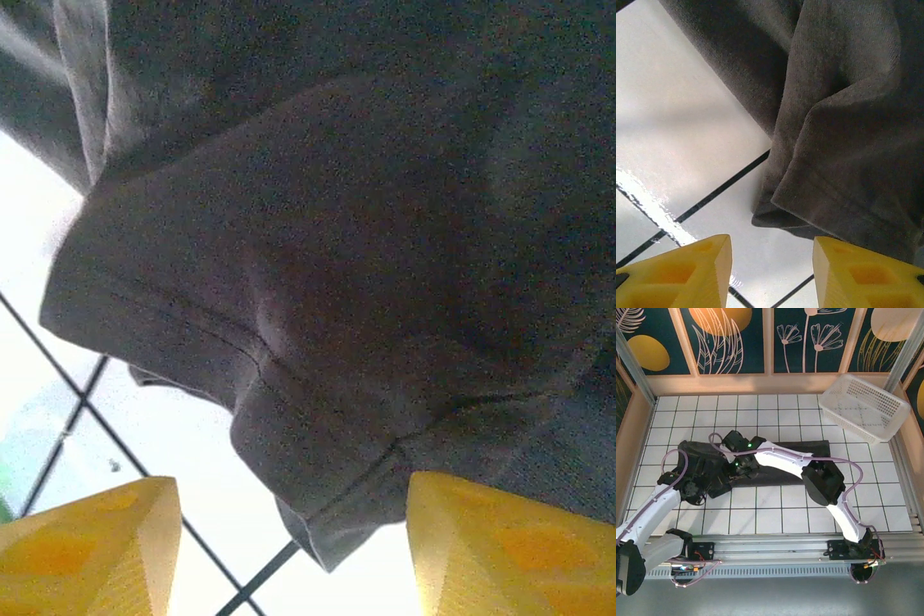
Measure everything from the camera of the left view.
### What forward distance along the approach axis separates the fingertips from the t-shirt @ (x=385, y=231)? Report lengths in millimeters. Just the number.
42

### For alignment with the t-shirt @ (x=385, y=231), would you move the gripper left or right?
right

